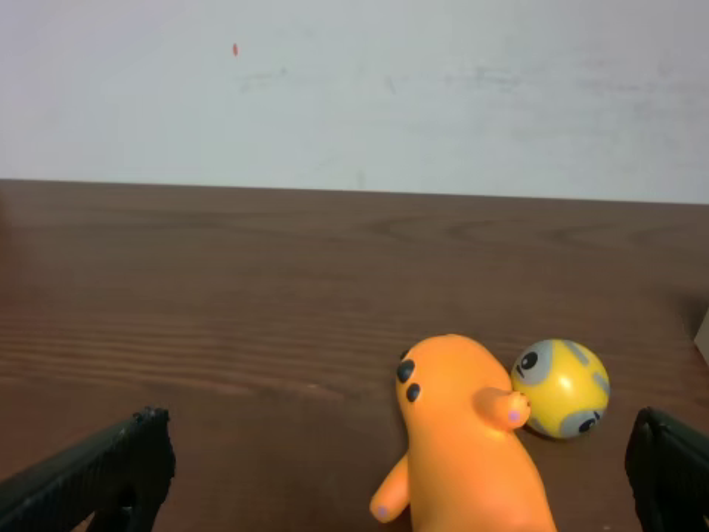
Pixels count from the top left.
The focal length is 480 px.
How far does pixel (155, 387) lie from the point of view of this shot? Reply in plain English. Measured from the camera, pixel (155, 387) is 33.3 centimeters away.
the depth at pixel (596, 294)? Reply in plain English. The camera depth at pixel (596, 294) is 41.4 centimeters.
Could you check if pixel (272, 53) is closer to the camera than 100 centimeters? Yes
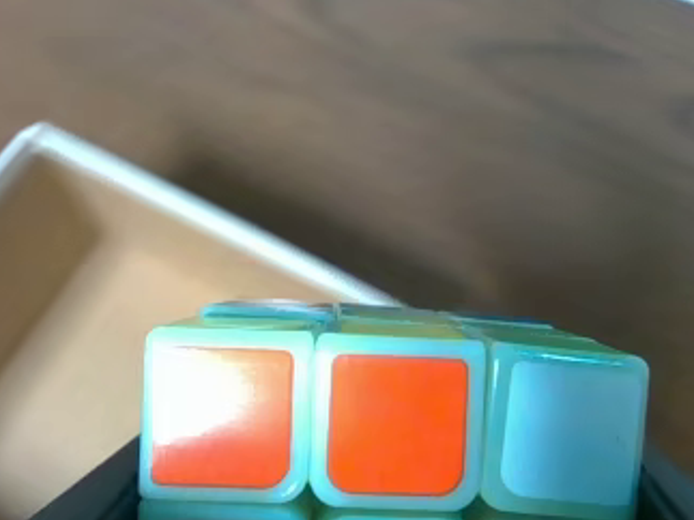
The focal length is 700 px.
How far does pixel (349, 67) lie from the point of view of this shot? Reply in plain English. Measured from the camera, pixel (349, 67) is 40.4 centimeters away.
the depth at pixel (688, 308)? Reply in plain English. The camera depth at pixel (688, 308) is 36.4 centimeters.
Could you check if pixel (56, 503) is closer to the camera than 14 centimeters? Yes
